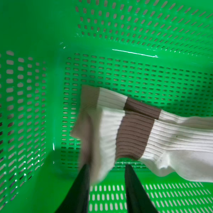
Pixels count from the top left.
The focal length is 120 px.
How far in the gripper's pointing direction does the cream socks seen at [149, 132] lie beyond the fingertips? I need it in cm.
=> 7.5 cm or so.
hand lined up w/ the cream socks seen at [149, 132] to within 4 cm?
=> no
